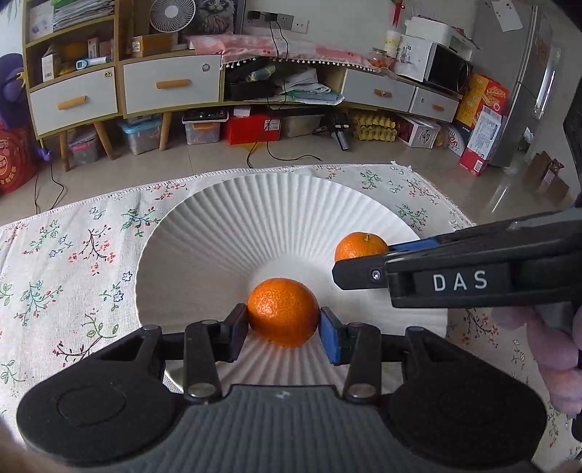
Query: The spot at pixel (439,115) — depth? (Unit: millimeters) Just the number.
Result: 1343
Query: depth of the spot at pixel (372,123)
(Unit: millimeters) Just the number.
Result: 1272
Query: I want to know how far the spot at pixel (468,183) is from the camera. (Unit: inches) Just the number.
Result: 51.0
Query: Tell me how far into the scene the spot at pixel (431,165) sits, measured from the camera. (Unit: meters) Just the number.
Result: 1.314
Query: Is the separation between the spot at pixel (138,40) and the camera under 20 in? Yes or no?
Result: no
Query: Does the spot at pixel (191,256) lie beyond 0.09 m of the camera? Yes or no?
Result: yes
